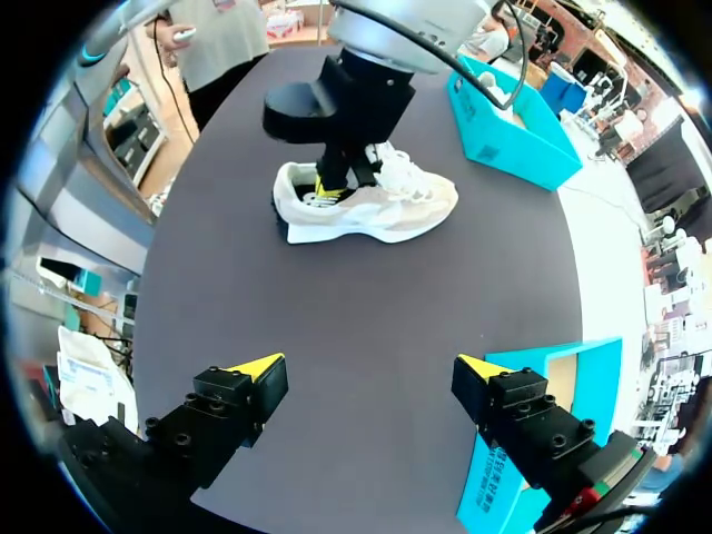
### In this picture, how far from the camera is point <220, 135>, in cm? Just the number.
39.0

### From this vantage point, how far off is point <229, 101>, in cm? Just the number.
42.5

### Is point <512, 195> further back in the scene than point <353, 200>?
yes

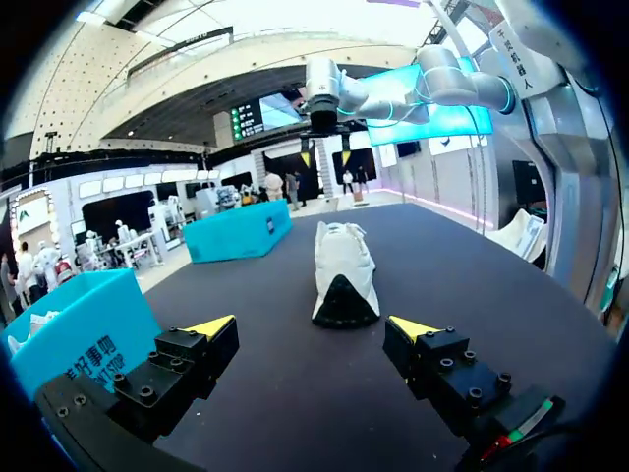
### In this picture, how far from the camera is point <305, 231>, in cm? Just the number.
82.7

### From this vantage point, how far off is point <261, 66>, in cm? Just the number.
446.5

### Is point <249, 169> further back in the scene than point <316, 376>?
yes

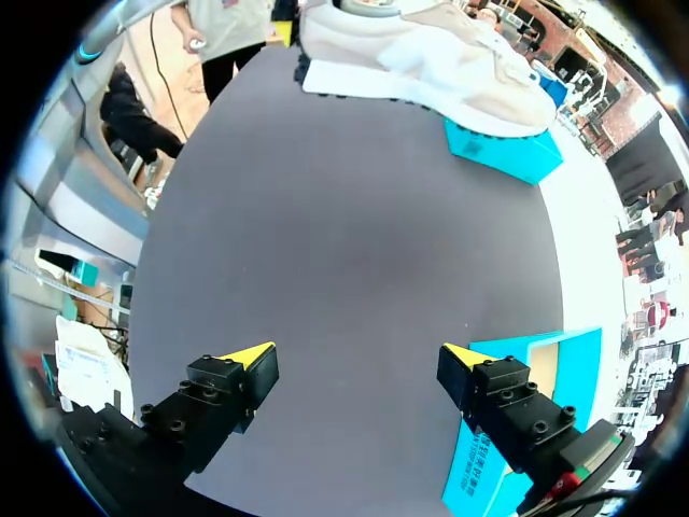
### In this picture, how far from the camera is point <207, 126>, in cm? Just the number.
39.2

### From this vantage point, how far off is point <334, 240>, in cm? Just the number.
35.8

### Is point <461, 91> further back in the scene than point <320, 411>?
no

